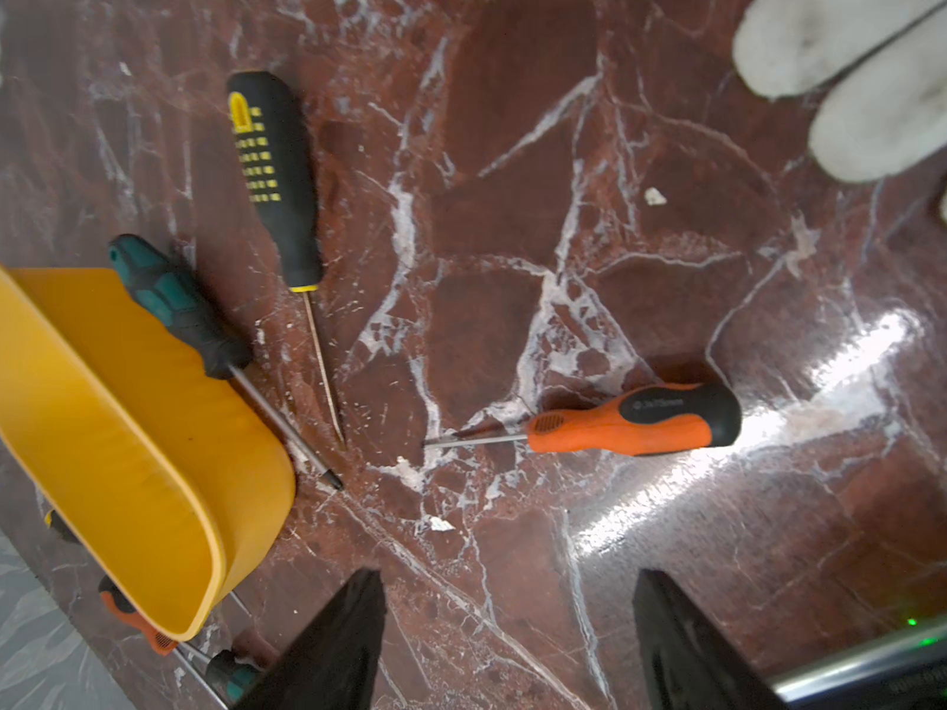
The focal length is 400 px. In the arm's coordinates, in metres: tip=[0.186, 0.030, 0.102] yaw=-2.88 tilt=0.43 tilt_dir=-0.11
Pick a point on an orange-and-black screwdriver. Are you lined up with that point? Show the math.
Orange-and-black screwdriver: pixel (628, 420)
Where the gripper would land: (585, 430)
Gap right in the image ≈ 0.017 m
Gap up in the image ≈ 0.009 m
Image right, in the arm's axes = (cos(yaw), sin(yaw)) = (cos(-2.88), sin(-2.88)) = (-0.966, -0.259)
Image up, in the arm's axes = (-sin(yaw), cos(yaw)) = (0.259, -0.966)
Move = gap right * image right + gap up * image up = 0.017 * (-0.966, -0.259) + 0.009 * (0.259, -0.966) = (-0.014, -0.013) m
New position = tip + move = (0.186, 0.030) + (-0.014, -0.013) = (0.172, 0.017) m
Length of the move = sqrt((-0.014)^2 + (-0.013)^2) = 0.019 m
Lined up (within 0.02 m)? 0.019 < 0.02, so yes
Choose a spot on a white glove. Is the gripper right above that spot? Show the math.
White glove: pixel (905, 111)
Where the gripper would land: (585, 430)
Gap right in the image ≈ 0.082 m
Gap up in the image ≈ 0.106 m
Image right, in the arm's axes = (cos(yaw), sin(yaw)) = (cos(-2.88), sin(-2.88)) = (-0.966, -0.259)
Image up, in the arm's axes = (-sin(yaw), cos(yaw)) = (0.259, -0.966)
Move = gap right * image right + gap up * image up = 0.082 * (-0.966, -0.259) + 0.106 * (0.259, -0.966) = (-0.052, -0.124) m
New position = tip + move = (0.186, 0.030) + (-0.052, -0.124) = (0.134, -0.094) m
Length of the move = sqrt((-0.052)^2 + (-0.124)^2) = 0.134 m
Lined up (within 0.02 m)? 0.134 >= 0.02, so no
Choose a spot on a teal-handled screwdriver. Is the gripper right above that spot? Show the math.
Teal-handled screwdriver: pixel (179, 308)
Where the gripper would land: (585, 430)
Gap right in the image ≈ -0.250 m
Gap up in the image ≈ 0.028 m
Image right, in the arm's axes = (cos(yaw), sin(yaw)) = (cos(-2.88), sin(-2.88)) = (-0.966, -0.259)
Image up, in the arm's axes = (-sin(yaw), cos(yaw)) = (0.259, -0.966)
Move = gap right * image right + gap up * image up = -0.250 * (-0.966, -0.259) + 0.028 * (0.259, -0.966) = (0.249, 0.038) m
New position = tip + move = (0.186, 0.030) + (0.249, 0.038) = (0.435, 0.068) m
Length of the move = sqrt(0.249^2 + 0.038^2) = 0.252 m
Lined up (within 0.02 m)? 0.252 >= 0.02, so no
